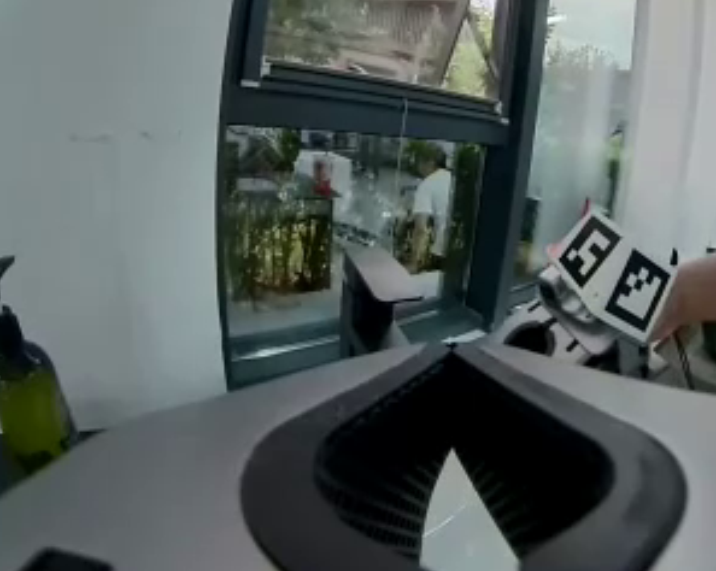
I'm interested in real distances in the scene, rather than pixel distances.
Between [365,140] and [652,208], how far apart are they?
1.272 m

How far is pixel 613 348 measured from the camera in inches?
9.44

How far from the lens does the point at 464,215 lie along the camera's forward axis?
1098mm

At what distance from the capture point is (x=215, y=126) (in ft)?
1.291

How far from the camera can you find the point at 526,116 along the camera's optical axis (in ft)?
2.774

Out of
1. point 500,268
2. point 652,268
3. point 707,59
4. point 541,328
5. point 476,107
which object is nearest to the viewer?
point 652,268

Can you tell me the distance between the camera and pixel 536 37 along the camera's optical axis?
29.10 inches

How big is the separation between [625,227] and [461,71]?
1111 mm

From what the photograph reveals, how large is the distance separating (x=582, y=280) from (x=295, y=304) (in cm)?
84.4

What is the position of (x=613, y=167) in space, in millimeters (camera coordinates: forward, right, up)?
(1519, 1327, 560)

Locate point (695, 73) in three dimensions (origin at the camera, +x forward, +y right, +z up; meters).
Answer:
(0.893, 1.369, 0.794)

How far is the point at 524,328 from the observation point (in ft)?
1.046

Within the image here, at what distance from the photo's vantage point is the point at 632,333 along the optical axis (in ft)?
0.759

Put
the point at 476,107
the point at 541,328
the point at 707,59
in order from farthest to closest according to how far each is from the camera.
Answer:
1. the point at 707,59
2. the point at 476,107
3. the point at 541,328

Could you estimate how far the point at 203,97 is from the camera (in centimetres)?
37.3

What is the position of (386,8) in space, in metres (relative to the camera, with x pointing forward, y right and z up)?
(0.679, 0.038, 0.631)

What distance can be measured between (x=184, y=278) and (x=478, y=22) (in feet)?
3.066

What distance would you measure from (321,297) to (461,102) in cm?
64.4

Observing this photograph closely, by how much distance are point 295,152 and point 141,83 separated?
0.504 metres

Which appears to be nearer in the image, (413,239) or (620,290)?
(620,290)

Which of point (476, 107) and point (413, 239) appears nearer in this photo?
point (476, 107)

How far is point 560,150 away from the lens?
1.265 metres
